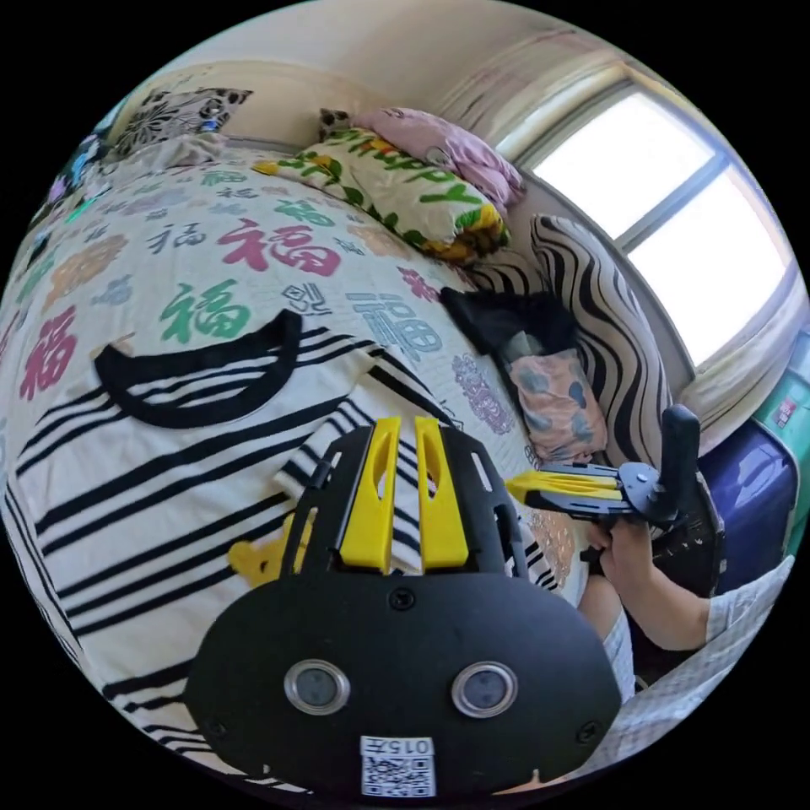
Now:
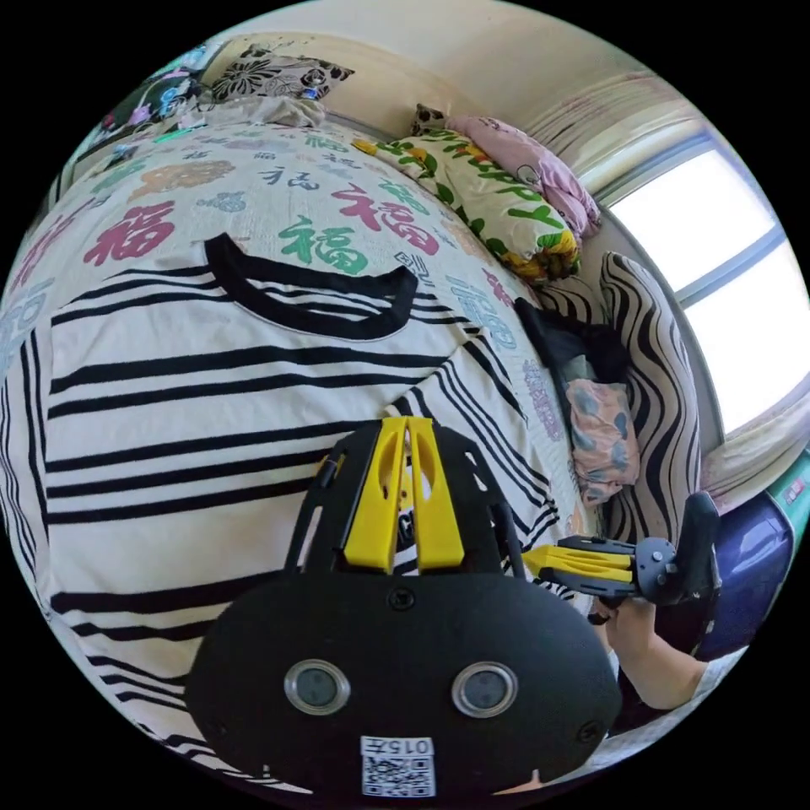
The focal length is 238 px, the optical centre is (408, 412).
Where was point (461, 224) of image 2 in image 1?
[373, 223]
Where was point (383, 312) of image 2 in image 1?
[266, 372]
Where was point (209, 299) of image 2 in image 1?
[109, 421]
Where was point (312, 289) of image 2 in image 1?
[189, 376]
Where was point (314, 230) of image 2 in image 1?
[193, 297]
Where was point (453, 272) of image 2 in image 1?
[357, 287]
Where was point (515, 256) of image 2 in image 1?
[436, 243]
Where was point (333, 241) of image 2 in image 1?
[213, 303]
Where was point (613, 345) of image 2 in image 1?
[555, 311]
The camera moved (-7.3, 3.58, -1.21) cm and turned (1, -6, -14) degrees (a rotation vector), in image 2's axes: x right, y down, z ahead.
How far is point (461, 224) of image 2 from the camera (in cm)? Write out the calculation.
In image 1: (373, 223)
Lens distortion: too large to triangulate
Depth ≈ 58.4 cm
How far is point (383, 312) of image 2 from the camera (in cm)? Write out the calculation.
In image 1: (266, 372)
Lens distortion: too large to triangulate
Depth ≈ 21.6 cm
